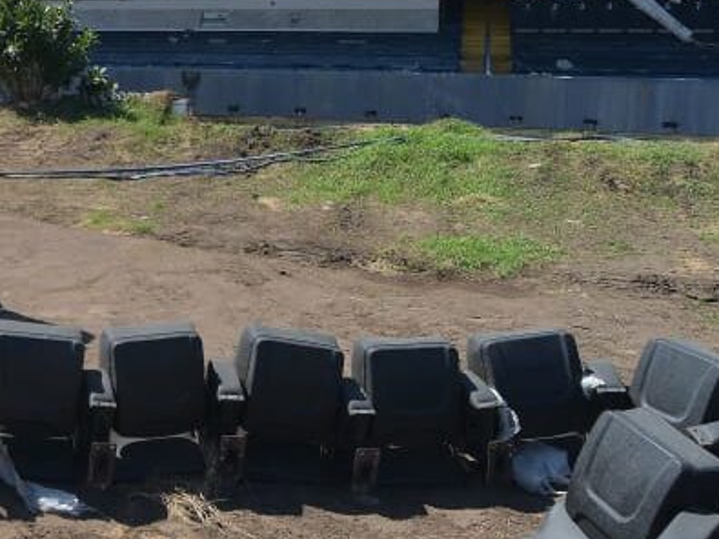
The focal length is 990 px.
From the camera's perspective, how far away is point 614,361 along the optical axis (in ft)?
21.9

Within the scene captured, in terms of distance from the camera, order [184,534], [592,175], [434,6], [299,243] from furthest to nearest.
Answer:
[434,6], [592,175], [299,243], [184,534]

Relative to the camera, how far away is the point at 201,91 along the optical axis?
15068 millimetres

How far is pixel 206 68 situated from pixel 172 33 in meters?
4.60

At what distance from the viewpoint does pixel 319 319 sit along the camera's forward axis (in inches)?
277

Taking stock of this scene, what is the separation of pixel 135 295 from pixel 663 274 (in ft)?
14.6

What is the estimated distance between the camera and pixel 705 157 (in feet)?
38.4

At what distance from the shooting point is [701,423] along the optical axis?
4775 mm

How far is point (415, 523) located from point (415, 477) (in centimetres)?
32

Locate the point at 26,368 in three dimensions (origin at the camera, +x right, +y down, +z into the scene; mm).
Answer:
(-1449, 445, 4182)

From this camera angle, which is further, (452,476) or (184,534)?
(452,476)

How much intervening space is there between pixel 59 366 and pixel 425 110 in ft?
35.6

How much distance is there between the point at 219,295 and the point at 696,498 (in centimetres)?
425

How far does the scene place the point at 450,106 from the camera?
47.2 ft

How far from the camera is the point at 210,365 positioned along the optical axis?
14.9 ft

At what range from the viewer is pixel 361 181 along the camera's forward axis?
11.4m

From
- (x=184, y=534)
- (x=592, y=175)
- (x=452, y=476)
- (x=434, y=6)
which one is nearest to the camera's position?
(x=184, y=534)

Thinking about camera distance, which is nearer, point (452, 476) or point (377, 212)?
point (452, 476)

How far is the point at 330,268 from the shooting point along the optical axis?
878 centimetres

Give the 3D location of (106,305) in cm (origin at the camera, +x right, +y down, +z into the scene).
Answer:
(-181, 27, 694)

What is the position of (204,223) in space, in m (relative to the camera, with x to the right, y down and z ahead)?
(-1.62, -0.48, 10.23)

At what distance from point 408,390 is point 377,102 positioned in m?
10.4
